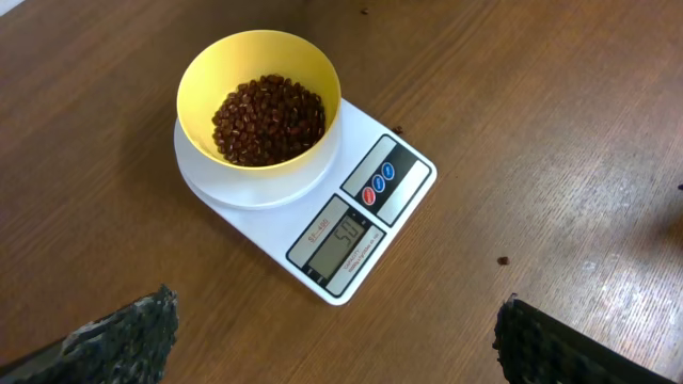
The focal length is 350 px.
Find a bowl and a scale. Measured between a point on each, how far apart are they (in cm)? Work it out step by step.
Bowl: pixel (203, 79), depth ≈ 27.2 cm
Scale: pixel (419, 160), depth ≈ 31.3 cm
Offset in the image plane ≈ 19.0 cm
Depth offset = 31.3 - 27.2 = 4.1 cm
Distance = √(offset in the image plane² + depth offset²) = √(19.0² + 4.1²) = 19.4 cm
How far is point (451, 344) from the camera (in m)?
0.28
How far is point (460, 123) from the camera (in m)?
0.35
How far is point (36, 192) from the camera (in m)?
0.32
